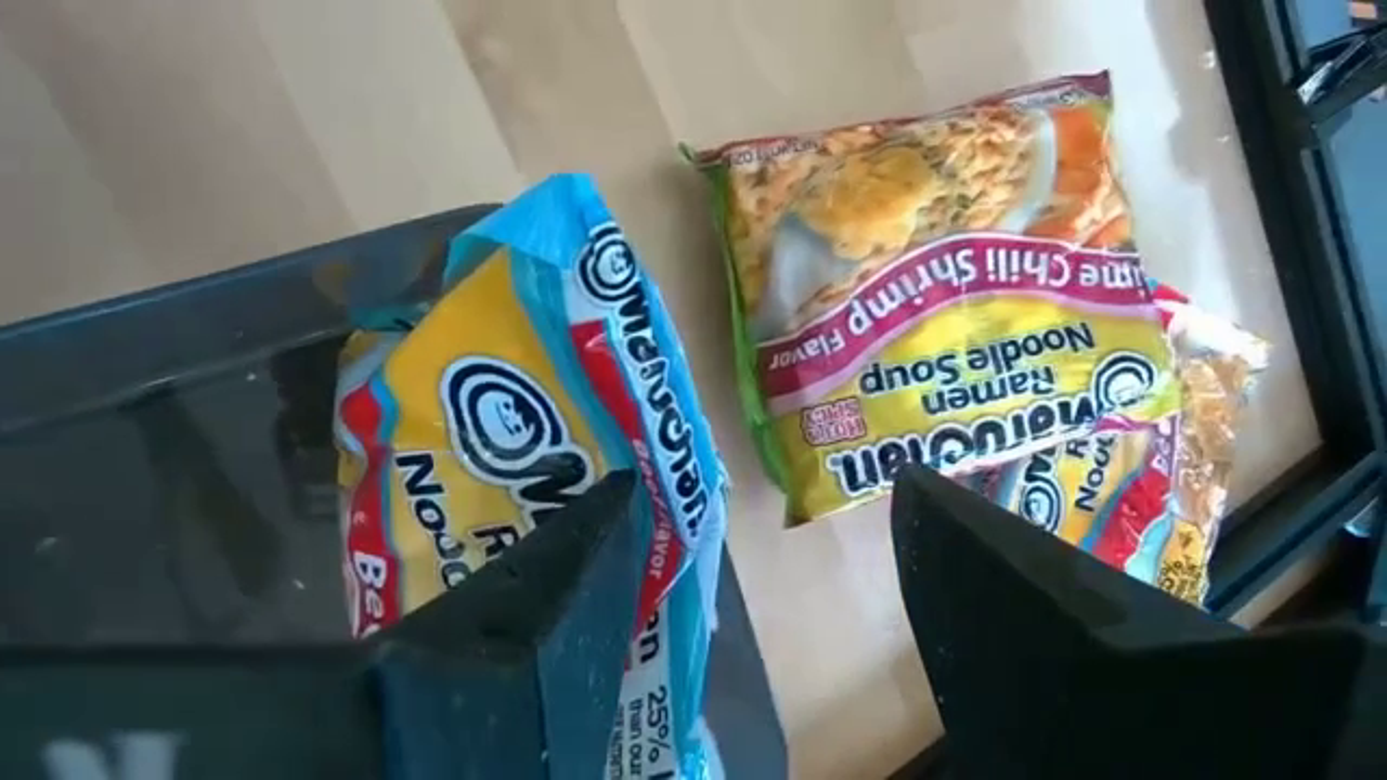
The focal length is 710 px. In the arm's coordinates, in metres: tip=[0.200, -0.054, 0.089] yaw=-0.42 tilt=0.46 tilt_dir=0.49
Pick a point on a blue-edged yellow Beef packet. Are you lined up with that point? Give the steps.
Blue-edged yellow Beef packet: at (510, 469)
Going straight down, the gripper lands at: (625, 451)
Error right in the picture ≈ -0.037 m
Error up in the picture ≈ 0.005 m (measured in the arm's xy plane; from this camera angle, the point appears below the landing spot)
Picture right, in the arm's axes = (cos(yaw), sin(yaw)) = (cos(-0.42), sin(-0.42)) = (0.913, -0.408)
Picture up, in the arm's axes = (-sin(yaw), cos(yaw)) = (0.408, 0.913)
Move = error right × picture right + error up × picture up = -0.037 × (0.913, -0.408) + 0.005 × (0.408, 0.913) = (-0.032, 0.020) m
Goal = tip + move = (0.200, -0.054) + (-0.032, 0.020) = (0.168, -0.034) m
Distance to move = √((-0.032)² + 0.020²) = 0.038 m
Lined up (within 0.02 m)? 0.038 ≥ 0.02, so no
